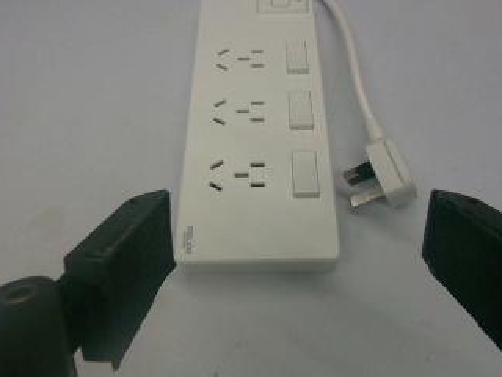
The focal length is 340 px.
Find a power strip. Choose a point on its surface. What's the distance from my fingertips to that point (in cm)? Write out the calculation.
Where the fingertips would meet: at (293, 208), depth ≈ 11.2 cm
Power strip: at (256, 223), depth ≈ 18.0 cm
Forward = object depth − fingertip depth = 18.0 − 11.2 = 6.8 cm
Right of the fingertips ≈ -1.4 cm
Down from the fingertips ≈ 1.2 cm
Straight-line distance = √(forward² + right² + down²) = √(6.8² + (-1.4)² + 1.2²) = 7.0 cm
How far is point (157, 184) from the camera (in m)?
0.218
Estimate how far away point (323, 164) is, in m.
0.195
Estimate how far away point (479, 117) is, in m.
0.237
